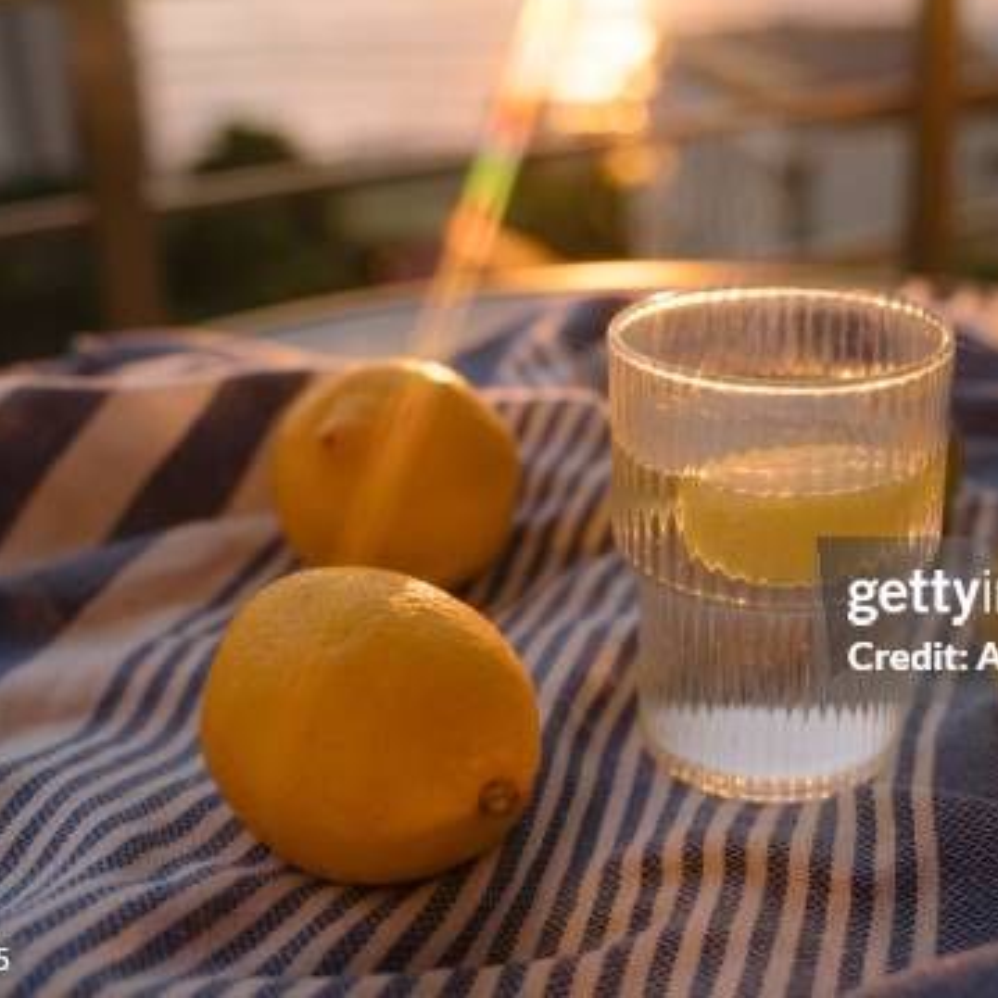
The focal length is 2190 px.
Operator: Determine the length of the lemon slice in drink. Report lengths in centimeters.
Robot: 5.6 cm
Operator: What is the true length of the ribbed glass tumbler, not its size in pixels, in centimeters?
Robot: 10.9 cm
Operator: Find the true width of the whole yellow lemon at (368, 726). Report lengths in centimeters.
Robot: 6.0 cm
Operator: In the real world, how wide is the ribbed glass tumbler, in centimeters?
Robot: 6.9 cm
